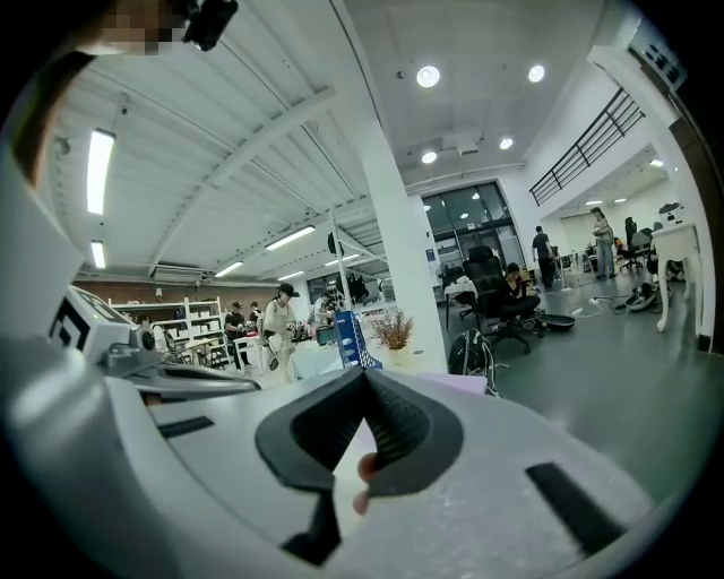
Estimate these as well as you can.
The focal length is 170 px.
distance from camera to the file holder near [353, 339]?
Answer:
0.75 metres from the camera.
distance from camera to the spot at pixel [224, 215]?
Answer:
2.33 metres from the camera.
distance from camera to the spot at pixel [428, 226]?
Answer:
6.11 metres from the camera.
distance from camera to the spot at pixel [213, 365]?
Answer:
3.36 metres from the camera.
distance from camera to the spot at pixel [457, 366]?
Answer:
1.03 metres from the camera.
distance from camera to the spot at pixel [359, 227]?
Answer:
1.82 metres from the camera.
distance camera the spot at pixel [404, 175]
Answer:
Roughly 5.85 metres.
